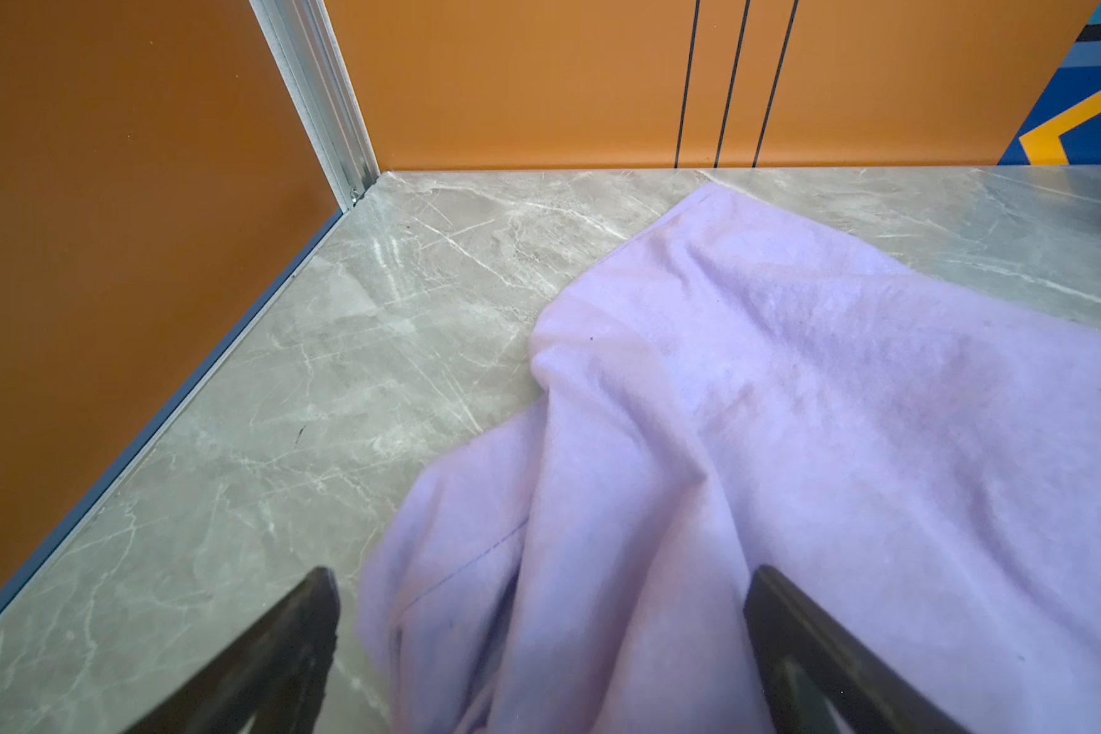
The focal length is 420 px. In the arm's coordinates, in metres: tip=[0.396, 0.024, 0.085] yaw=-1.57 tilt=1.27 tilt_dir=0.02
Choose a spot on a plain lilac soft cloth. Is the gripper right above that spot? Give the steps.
Plain lilac soft cloth: pixel (796, 408)
Spot straight below the gripper: (550, 631)
Gap right in the image ~ 0.105 m
Gap up in the image ~ 0.078 m
Image right, in the arm's axes = (cos(yaw), sin(yaw)) = (cos(-1.57), sin(-1.57)) = (0.001, -1.000)
Image up, in the arm's axes = (-sin(yaw), cos(yaw)) = (1.000, 0.001)
Move = gap right * image right + gap up * image up = 0.105 * (0.001, -1.000) + 0.078 * (1.000, 0.001) = (0.078, -0.105) m
Goal = tip + move = (0.396, 0.024) + (0.078, -0.105) = (0.474, -0.081) m
Length of the move = sqrt(0.078**2 + (-0.105)**2) = 0.131 m
Lined up (within 0.02 m)? 0.131 >= 0.02, so no
